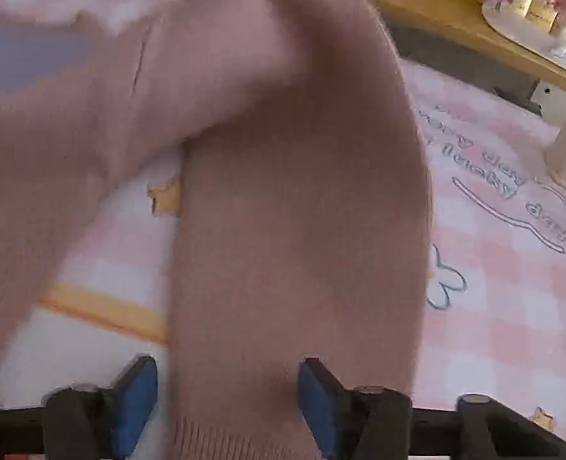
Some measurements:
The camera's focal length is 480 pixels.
Prompt: Looking at this photo, what's the depth of pixel (296,232)?
Response: 19.2 cm

Prompt: Looking at this photo, what's the depth of pixel (197,283)?
Response: 16.9 cm

Prompt: What depth would a depth sensor at the camera report for pixel (527,32)?
Response: 40.6 cm

Prompt: depth of pixel (524,152)
Response: 34.3 cm

Prompt: Report the depth value at pixel (54,453).
Response: 6.4 cm

Prompt: Answer this for the image: pixel (533,272) closer to the camera than pixel (555,374)?
Response: no

